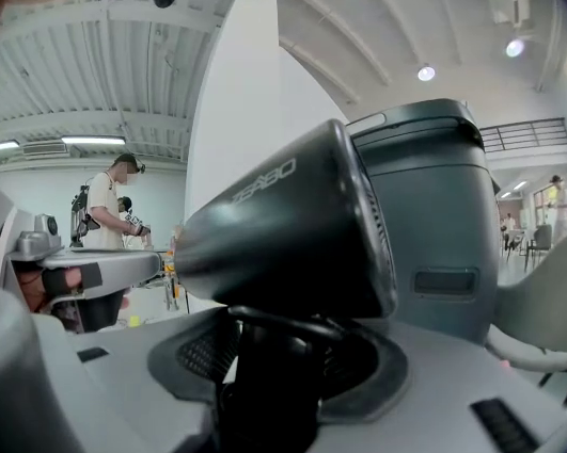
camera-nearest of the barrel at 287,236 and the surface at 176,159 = The barrel at 287,236.
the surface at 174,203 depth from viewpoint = 276.6 cm.
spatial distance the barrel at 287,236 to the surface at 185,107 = 268.1 cm.
